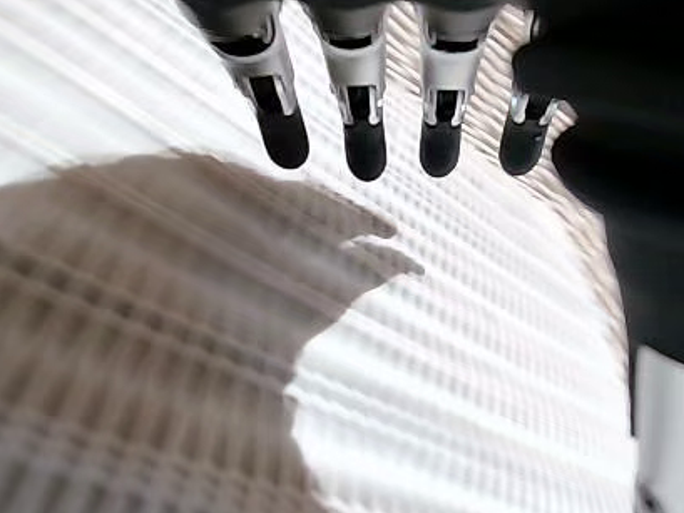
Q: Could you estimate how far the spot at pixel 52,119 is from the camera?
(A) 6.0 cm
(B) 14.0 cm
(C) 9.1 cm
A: (B)
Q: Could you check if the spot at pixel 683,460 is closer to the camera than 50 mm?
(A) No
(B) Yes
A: (A)
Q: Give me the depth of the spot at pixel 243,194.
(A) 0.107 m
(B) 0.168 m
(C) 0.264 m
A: (B)
